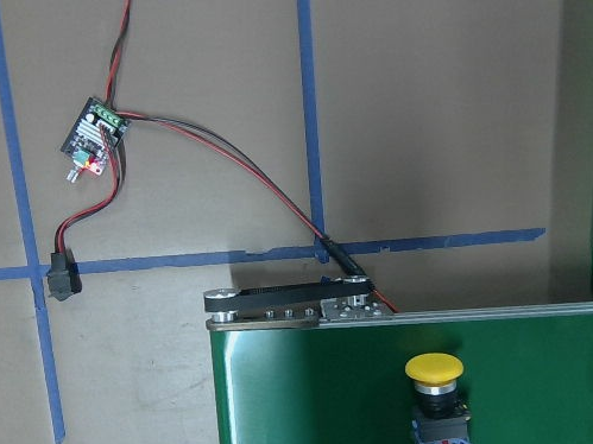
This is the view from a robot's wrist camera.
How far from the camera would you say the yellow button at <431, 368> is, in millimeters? The camera is 387 mm from the yellow button at <431, 368>.
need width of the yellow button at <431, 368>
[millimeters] Roughly 24 mm.
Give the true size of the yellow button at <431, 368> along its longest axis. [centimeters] Approximately 3.9 cm.
